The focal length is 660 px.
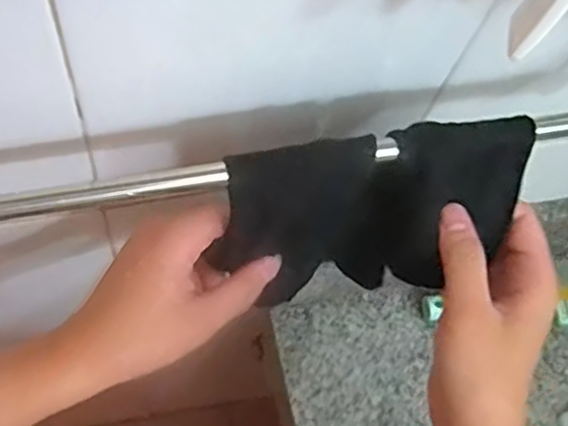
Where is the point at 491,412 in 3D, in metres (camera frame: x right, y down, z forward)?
(0.098, 0.096, 0.328)

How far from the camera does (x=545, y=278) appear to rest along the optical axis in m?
0.348

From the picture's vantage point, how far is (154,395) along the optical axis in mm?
1306

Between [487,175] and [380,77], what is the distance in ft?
0.253

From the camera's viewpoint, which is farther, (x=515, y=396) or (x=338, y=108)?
(x=338, y=108)

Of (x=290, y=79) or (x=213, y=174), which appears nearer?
(x=213, y=174)

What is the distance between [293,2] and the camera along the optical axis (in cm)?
29.2

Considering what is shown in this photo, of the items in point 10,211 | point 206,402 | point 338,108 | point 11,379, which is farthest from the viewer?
point 206,402

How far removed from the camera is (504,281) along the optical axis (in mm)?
354

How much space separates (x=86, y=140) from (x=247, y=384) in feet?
3.428

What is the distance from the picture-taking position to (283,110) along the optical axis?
37.2 centimetres

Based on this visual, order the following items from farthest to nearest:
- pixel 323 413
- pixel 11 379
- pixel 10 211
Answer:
pixel 323 413
pixel 11 379
pixel 10 211

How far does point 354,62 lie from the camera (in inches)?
13.69

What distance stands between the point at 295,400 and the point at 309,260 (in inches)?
12.30

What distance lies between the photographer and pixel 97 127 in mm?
339

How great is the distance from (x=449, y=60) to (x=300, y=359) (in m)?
0.376

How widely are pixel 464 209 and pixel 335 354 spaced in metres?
0.361

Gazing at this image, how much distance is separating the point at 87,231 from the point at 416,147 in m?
0.236

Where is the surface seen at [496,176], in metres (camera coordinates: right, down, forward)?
(0.103, -0.017, 0.343)

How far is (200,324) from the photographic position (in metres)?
0.338

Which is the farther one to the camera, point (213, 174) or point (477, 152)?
point (477, 152)

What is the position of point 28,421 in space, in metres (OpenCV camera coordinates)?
(-0.133, 0.109, 0.327)

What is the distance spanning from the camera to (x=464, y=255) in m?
0.336
